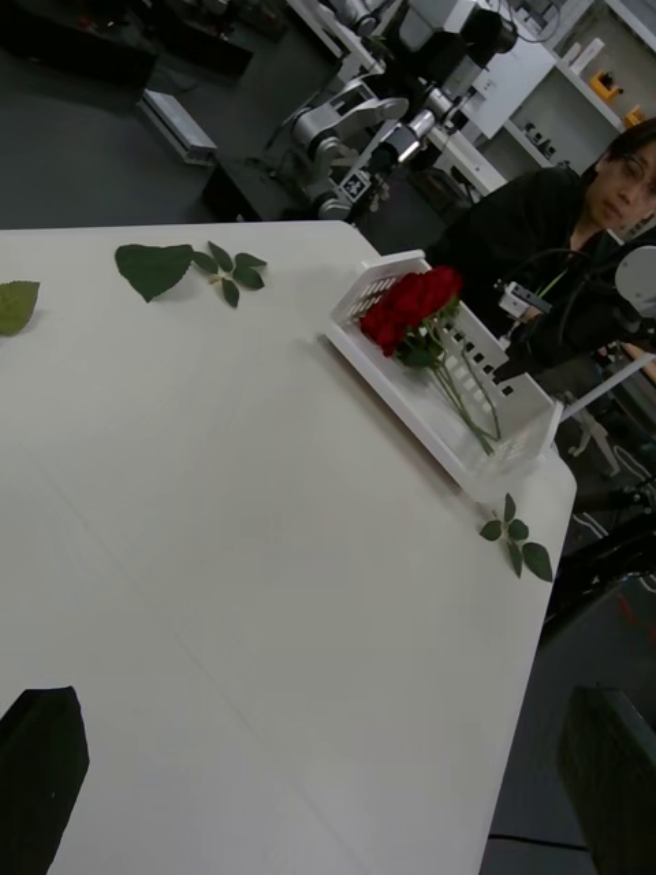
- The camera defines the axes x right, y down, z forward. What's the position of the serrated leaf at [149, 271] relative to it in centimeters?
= (-19.9, -18.9, 60.6)
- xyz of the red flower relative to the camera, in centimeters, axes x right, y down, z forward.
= (12.5, -20.3, 78.2)
